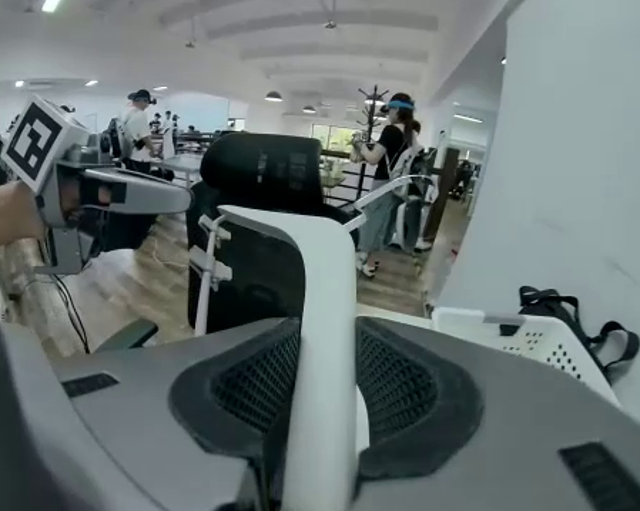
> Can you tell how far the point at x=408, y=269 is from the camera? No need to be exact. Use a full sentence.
From the viewpoint of this photo, the point at x=408, y=269 is 222 cm away.
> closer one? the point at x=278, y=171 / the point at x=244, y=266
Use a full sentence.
Of the point at x=278, y=171 and the point at x=244, y=266, the one in front from the camera's view is the point at x=278, y=171.
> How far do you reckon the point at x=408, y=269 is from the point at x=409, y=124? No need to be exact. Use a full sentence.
The straight-line distance between the point at x=408, y=269 and the point at x=409, y=124 is 144 cm.
